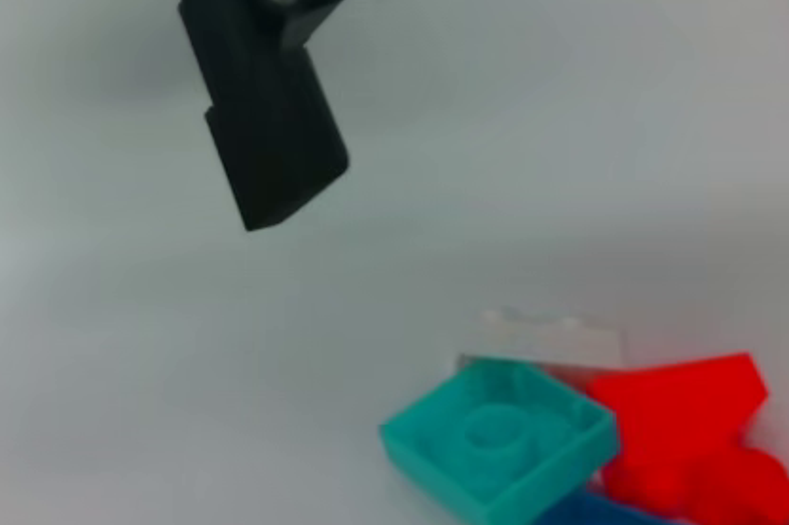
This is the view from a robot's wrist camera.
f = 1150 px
Operator: Which vertical edge of the picture, right or left, is nearest to the red block at pixel (679, 412)?
Robot: right
Operator: To pass between the blue block at pixel (501, 440) and the red block at pixel (679, 412) without going around either, which side of the red block at pixel (679, 412) should the fingers skim past, right or left?
Robot: left
